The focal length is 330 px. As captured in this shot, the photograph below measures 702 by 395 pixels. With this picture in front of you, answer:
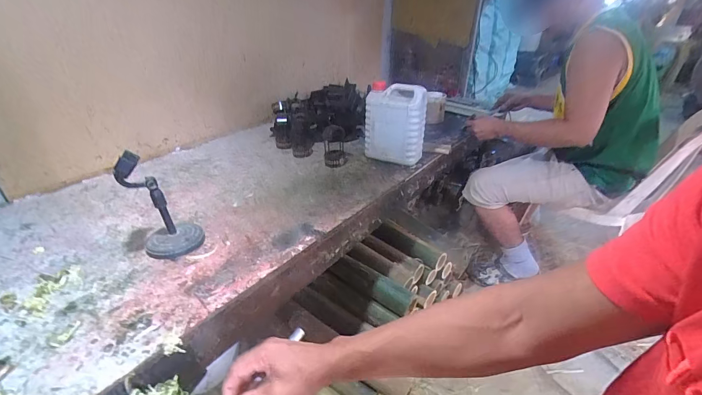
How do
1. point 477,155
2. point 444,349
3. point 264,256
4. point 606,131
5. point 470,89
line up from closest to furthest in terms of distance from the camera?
point 444,349 → point 264,256 → point 606,131 → point 477,155 → point 470,89

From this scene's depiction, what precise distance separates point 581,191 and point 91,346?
1.34 metres

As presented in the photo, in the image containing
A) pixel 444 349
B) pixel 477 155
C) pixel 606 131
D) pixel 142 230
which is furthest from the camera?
pixel 477 155

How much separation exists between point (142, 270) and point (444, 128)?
3.910ft

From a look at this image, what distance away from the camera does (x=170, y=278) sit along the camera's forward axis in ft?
1.96

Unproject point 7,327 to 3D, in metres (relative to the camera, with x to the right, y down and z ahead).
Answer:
(-0.522, 0.198, 0.504)

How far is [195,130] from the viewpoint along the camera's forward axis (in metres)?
1.15

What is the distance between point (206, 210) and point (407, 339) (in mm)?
608

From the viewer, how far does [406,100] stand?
99.9 centimetres

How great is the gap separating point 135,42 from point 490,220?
1.26 m

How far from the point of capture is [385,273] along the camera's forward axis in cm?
104.7

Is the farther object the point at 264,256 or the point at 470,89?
the point at 470,89

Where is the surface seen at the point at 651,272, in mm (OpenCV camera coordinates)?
(225, 56, 247)

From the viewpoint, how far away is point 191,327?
50.6 centimetres

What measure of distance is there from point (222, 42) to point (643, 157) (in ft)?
5.20

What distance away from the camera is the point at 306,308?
3.470ft

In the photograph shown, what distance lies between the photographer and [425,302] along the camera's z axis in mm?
1100

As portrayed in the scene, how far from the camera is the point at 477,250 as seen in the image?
1492mm

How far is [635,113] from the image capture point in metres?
1.01

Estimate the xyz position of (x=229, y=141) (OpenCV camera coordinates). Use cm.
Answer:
(-43.2, -19.9, 117.3)

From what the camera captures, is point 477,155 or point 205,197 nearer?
point 205,197

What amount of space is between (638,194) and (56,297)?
149.5 cm

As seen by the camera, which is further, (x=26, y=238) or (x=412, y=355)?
(x=26, y=238)
